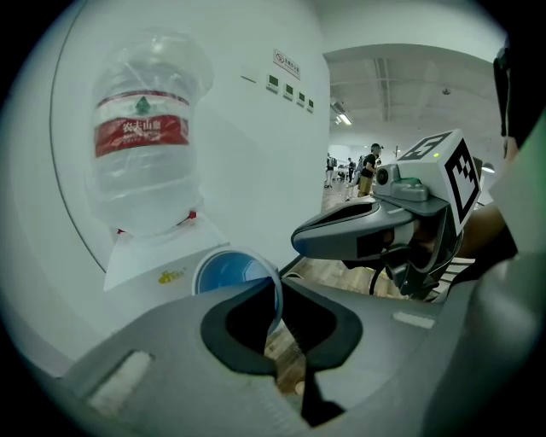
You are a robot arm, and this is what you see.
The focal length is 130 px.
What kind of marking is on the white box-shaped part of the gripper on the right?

A black-and-white square fiducial marker

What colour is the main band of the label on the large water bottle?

The main band of the label is red.

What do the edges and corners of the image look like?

The corners are dark, with a curved black border from the wide-angle lens.

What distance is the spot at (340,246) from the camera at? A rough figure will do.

0.09 m.

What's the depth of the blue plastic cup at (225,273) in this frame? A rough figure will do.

0.12 m.

